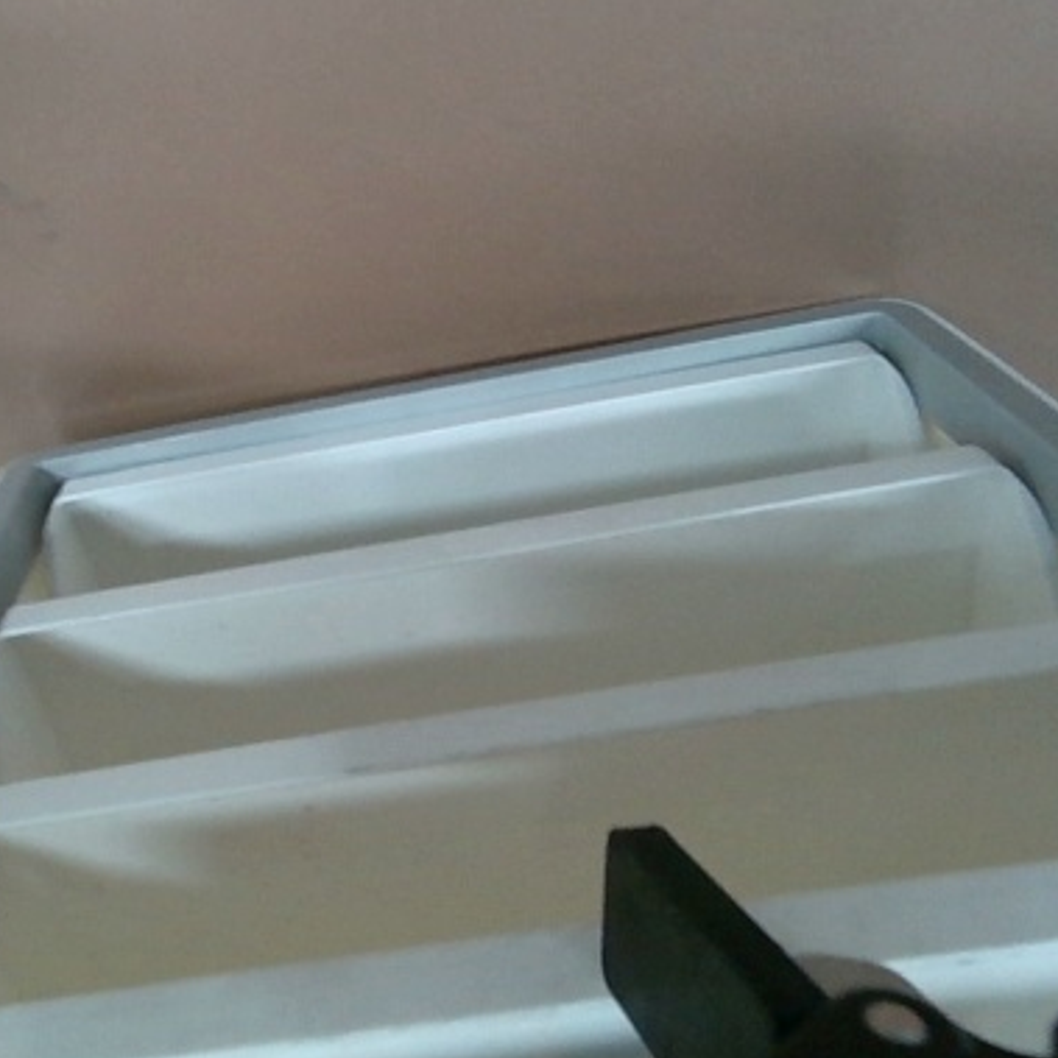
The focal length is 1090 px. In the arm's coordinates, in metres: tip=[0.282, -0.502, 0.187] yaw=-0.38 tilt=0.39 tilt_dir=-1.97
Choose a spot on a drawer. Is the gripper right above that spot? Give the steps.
Drawer: pixel (395, 1045)
Going straight down, the gripper lands at: (342, 360)
Offset right in the picture ≈ 0.013 m
Offset up in the picture ≈ -0.009 m
Picture right, in the arm's axes = (cos(yaw), sin(yaw)) = (cos(-0.38), sin(-0.38)) = (0.929, -0.371)
Picture up, in the arm's axes = (-sin(yaw), cos(yaw)) = (0.371, 0.929)
Move = offset right × picture right + offset up × picture up = 0.013 × (0.929, -0.371) + (-0.009) × (0.371, 0.929) = (0.009, -0.013) m
Target = tip + move = (0.282, -0.502) + (0.009, -0.013) = (0.291, -0.515) m
Distance to move = √(0.009² + (-0.013)²) = 0.016 m
Lined up (within 0.02 m)? 0.016 < 0.02, so yes
